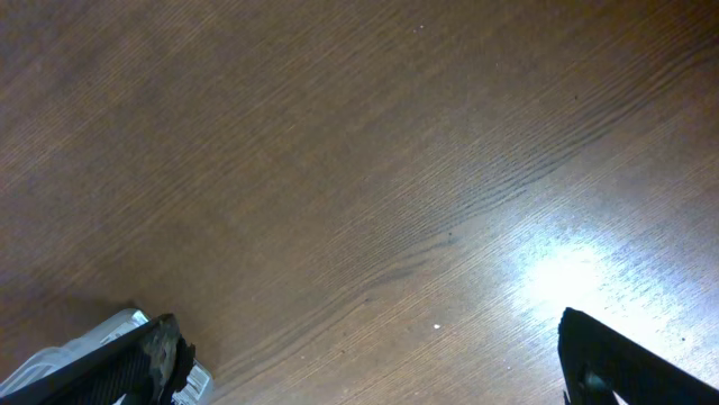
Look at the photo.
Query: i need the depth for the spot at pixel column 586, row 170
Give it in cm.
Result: 32.8 centimetres
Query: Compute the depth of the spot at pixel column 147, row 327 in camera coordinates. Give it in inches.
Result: 3.4 inches
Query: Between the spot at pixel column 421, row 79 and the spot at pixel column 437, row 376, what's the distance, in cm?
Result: 28.0 centimetres
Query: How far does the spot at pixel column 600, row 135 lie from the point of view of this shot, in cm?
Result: 32.4 centimetres
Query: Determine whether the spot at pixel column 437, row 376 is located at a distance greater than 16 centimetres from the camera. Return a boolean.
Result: true
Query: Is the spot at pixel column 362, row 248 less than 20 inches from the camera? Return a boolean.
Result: true
